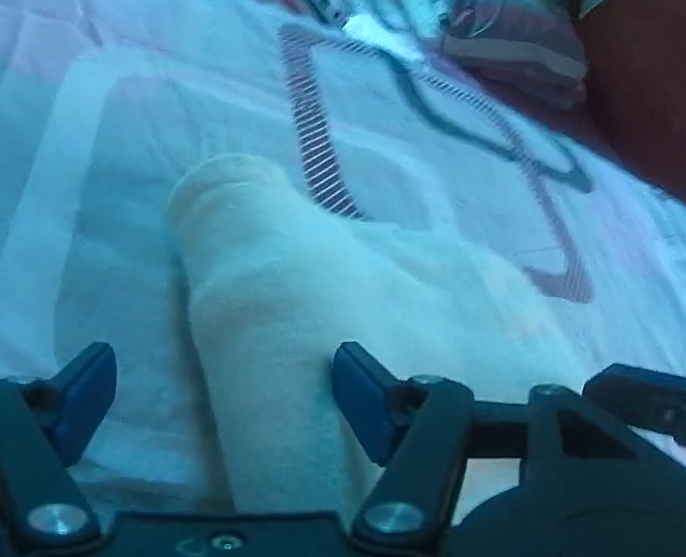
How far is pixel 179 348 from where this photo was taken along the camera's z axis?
21.3 cm

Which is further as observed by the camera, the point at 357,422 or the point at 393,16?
the point at 393,16

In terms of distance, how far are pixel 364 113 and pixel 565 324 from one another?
0.706 ft

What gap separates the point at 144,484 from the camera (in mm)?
169

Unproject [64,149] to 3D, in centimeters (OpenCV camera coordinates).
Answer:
(-13.3, -6.2, 24.8)

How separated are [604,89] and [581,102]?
94 mm

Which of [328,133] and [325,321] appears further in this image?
[328,133]

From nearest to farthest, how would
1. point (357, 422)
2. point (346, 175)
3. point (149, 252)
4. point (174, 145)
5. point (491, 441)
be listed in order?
point (491, 441) → point (357, 422) → point (149, 252) → point (174, 145) → point (346, 175)

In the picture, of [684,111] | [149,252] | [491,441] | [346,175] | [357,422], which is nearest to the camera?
[491,441]

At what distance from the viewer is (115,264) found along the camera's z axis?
0.739 ft

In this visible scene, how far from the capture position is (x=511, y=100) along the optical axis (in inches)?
57.03

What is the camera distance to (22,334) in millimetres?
181

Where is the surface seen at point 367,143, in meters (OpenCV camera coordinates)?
(0.019, -0.095, 0.399)

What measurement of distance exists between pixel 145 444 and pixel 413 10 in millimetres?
1598

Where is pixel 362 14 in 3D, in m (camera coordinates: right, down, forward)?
(0.070, -0.669, 1.363)

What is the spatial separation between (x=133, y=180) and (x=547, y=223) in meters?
0.344

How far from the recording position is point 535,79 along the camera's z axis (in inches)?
58.48

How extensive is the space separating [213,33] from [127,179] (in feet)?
0.633

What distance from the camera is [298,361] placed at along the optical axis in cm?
15.6

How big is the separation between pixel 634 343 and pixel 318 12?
72.2 cm

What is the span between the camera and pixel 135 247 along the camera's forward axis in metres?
0.236

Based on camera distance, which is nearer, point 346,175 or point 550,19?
point 346,175

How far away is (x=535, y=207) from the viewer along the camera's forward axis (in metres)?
0.476
